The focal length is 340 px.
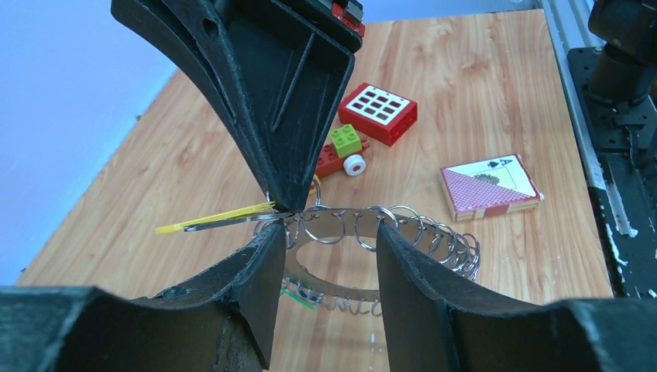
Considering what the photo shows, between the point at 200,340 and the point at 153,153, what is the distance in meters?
0.589

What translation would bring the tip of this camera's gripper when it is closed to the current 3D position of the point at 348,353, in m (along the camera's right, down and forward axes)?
(0.015, 0.141, 0.171)

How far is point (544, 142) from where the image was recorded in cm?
41.6

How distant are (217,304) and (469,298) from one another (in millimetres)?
52

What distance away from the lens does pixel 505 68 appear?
0.509 m

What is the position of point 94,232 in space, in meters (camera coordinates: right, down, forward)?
(-0.347, 0.063, 0.480)

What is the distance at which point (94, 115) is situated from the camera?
568mm

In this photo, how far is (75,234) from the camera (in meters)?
0.486

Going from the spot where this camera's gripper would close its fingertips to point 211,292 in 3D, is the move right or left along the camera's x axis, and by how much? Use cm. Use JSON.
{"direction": "left", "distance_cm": 2.6}

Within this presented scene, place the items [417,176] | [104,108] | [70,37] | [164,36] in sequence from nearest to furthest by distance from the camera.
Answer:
[164,36]
[417,176]
[70,37]
[104,108]

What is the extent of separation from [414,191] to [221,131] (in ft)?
1.101

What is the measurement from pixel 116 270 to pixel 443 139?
0.465 m

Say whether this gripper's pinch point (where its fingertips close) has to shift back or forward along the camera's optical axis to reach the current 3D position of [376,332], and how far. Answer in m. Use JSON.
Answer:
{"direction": "forward", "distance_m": 0.176}

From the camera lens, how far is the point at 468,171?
38.8 centimetres

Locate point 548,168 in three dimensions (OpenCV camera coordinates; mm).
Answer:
(254, -24, 394)

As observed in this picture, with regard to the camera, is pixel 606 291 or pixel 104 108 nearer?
pixel 606 291

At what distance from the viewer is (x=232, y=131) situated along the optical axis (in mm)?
152

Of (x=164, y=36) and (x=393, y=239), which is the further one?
(x=164, y=36)

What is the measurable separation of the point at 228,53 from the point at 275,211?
0.067m

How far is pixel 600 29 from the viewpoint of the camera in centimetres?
37.1

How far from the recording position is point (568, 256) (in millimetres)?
331

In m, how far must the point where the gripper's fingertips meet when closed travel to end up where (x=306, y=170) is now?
0.029

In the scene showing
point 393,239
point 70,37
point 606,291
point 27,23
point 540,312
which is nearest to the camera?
point 540,312

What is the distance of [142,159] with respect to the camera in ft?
1.825

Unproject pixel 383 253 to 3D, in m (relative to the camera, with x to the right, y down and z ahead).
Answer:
(0.019, 0.025, 0.129)

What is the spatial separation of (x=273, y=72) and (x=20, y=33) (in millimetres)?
544

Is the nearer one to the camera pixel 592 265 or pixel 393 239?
pixel 393 239
